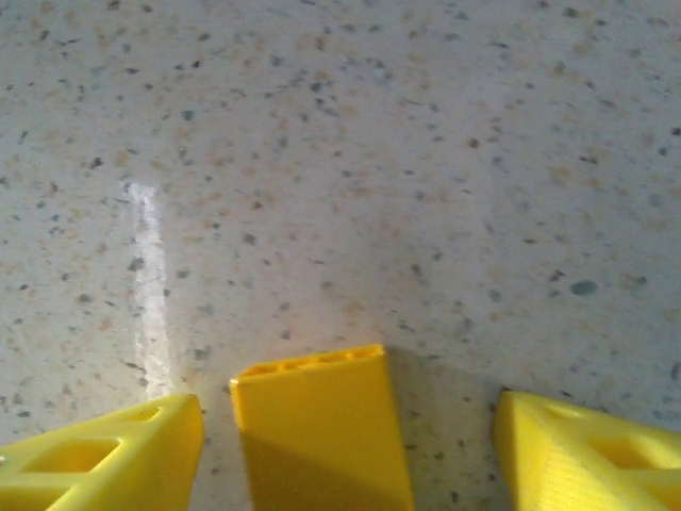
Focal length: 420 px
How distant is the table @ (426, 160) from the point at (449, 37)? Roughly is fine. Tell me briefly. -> The actual distance between the point at (449, 37) and the table @ (426, 160) is close to 3 cm.
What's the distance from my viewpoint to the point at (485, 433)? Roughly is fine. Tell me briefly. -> Relative to the camera, the point at (485, 433) sits at a depth of 9 cm.
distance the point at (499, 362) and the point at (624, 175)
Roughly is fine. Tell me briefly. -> The point at (624, 175) lies at a distance from the point at (499, 362) of about 5 cm.
